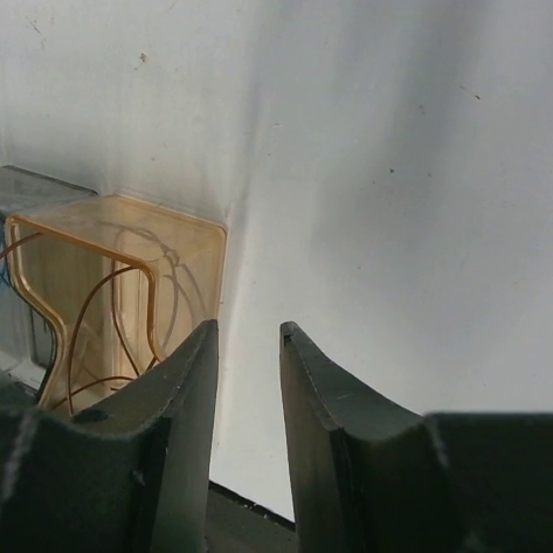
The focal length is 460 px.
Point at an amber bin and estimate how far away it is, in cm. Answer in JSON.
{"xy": [170, 251], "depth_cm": 19.2}
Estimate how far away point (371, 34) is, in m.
0.168
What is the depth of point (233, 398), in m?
0.264
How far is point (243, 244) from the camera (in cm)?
22.5
